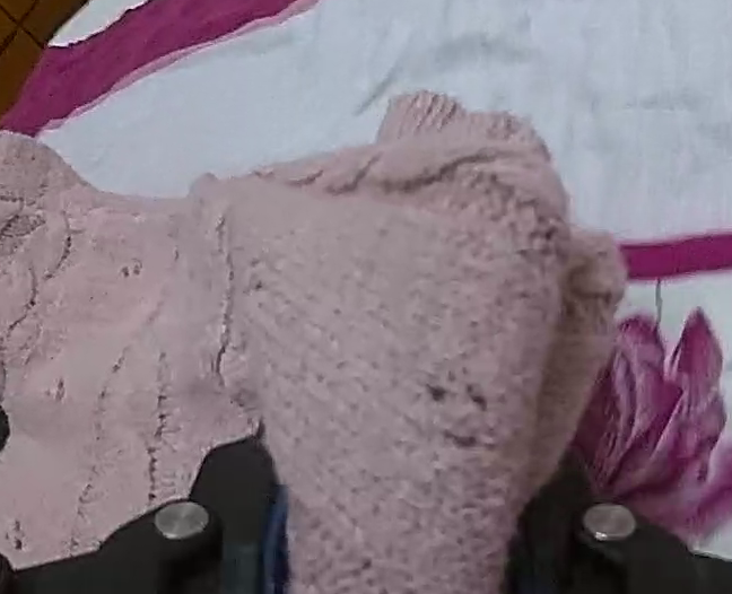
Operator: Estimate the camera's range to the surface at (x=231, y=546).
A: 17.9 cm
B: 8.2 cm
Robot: B
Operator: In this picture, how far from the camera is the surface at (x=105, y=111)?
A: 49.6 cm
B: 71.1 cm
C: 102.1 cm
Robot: A
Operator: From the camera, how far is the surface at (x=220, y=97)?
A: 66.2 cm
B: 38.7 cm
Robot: B
